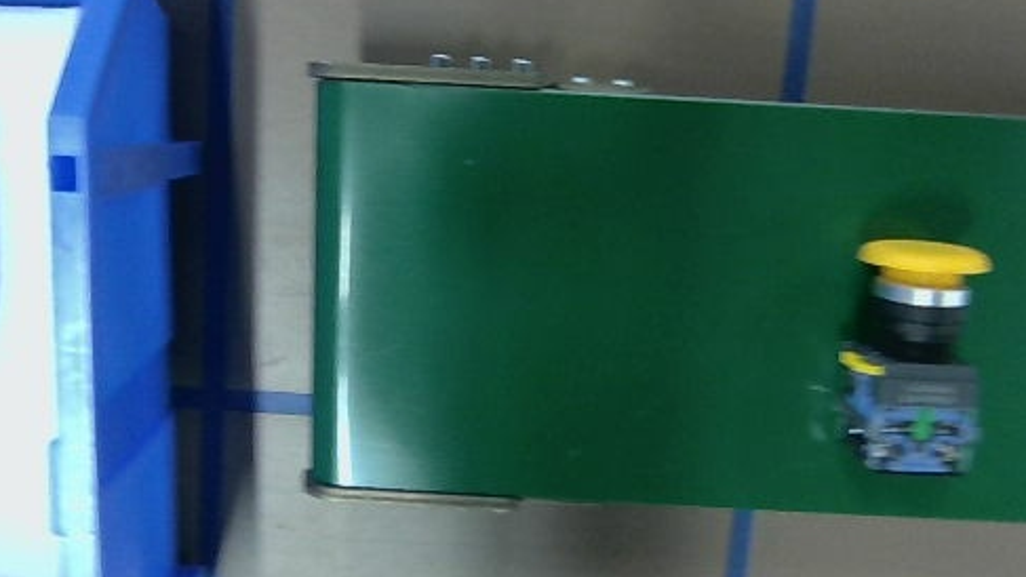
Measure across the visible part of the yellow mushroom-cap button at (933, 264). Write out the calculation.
Actual size: about 4.1 cm
Edges: (871, 264), (991, 264)
Apparent size = 991 - 871 = 120 px
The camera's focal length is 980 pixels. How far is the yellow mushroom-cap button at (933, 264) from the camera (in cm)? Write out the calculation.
Depth = focal length * actual size / apparent size = 980 * 4.1 / 120 = 33.5 cm
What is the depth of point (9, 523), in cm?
40.9
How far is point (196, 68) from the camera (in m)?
0.406
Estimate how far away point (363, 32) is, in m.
0.404
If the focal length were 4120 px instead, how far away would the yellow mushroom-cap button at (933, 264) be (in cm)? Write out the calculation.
Depth = focal length * actual size / apparent size = 4120 * 4.1 / 120 = 140.8 cm
